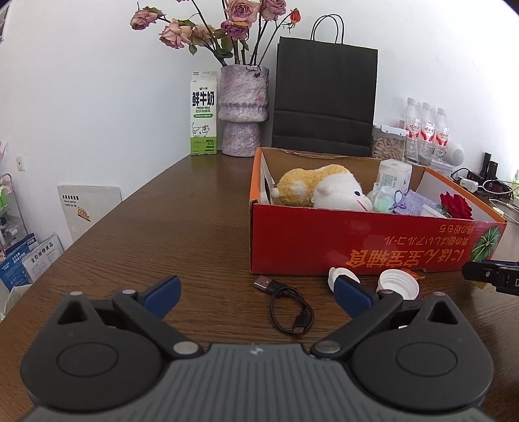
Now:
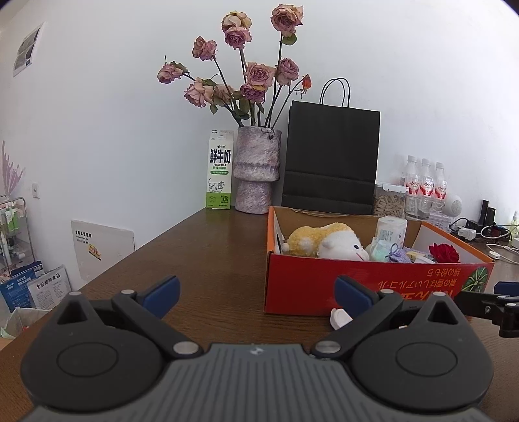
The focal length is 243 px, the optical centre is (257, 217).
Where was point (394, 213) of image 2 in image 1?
[393, 156]
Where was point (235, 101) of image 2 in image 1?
[217, 40]
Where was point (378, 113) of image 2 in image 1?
[376, 50]
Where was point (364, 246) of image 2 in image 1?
[365, 192]
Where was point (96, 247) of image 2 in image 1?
[84, 209]
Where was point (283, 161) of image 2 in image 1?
[272, 100]
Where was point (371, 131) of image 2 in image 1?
[368, 69]
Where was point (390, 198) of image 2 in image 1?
[389, 141]
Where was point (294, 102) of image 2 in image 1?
[281, 38]
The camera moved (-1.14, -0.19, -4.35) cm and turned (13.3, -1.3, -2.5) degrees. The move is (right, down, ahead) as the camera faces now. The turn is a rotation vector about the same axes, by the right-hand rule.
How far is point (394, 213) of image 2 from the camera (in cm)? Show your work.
In image 1: (393, 156)
Lens distortion: too large to triangulate
Estimated depth ≈ 61.5 cm
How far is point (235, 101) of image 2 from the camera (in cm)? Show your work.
In image 1: (217, 40)
Lens distortion: too large to triangulate
Estimated depth ≈ 60.6 cm
